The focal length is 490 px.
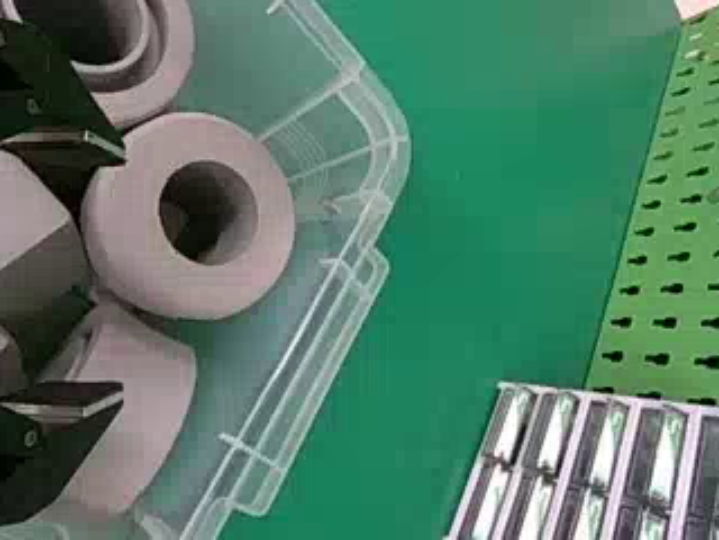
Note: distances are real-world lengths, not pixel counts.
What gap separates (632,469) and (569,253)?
306mm

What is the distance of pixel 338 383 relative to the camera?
0.396 metres

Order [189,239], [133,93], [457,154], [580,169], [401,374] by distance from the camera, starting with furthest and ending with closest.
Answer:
[580,169] → [457,154] → [401,374] → [189,239] → [133,93]

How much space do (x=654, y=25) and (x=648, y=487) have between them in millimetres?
811

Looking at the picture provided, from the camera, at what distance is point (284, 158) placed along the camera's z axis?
31.7 cm

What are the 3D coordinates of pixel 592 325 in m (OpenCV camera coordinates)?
(0.301, 0.072, 0.644)

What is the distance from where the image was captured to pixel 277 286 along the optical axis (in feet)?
0.869

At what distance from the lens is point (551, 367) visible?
57.9cm

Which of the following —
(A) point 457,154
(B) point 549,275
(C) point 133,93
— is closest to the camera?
(C) point 133,93

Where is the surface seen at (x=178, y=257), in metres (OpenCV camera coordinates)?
(-0.084, -0.006, 0.221)

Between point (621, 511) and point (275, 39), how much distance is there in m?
0.396

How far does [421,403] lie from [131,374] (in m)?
0.299

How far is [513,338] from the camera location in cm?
53.9

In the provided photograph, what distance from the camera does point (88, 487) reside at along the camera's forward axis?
185 mm

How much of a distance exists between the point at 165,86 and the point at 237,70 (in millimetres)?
57

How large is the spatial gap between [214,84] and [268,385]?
190 millimetres

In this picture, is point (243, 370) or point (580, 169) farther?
point (580, 169)

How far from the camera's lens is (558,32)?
0.652 meters

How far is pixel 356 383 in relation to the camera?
40.6cm

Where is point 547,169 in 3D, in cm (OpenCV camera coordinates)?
(22.9, -12.3, 60.8)

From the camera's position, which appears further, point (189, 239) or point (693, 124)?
point (693, 124)

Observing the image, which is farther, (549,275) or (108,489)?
(549,275)

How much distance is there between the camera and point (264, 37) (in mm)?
243
